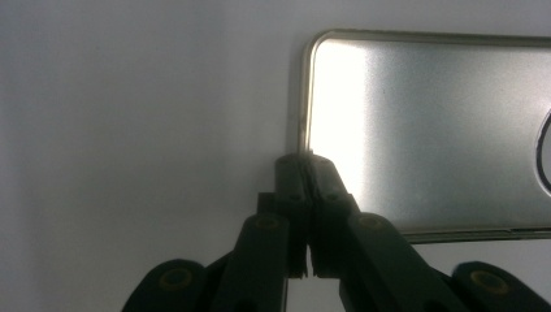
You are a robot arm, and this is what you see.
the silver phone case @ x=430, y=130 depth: 3.9 inches
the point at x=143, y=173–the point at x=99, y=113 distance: 1.0 inches
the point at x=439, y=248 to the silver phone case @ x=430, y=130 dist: 2.1 inches
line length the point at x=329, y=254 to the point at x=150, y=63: 3.4 inches
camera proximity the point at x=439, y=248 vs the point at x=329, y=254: the point at x=329, y=254
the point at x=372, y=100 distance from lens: 3.7 inches
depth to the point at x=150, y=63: 3.9 inches
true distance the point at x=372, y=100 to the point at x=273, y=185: 1.9 inches
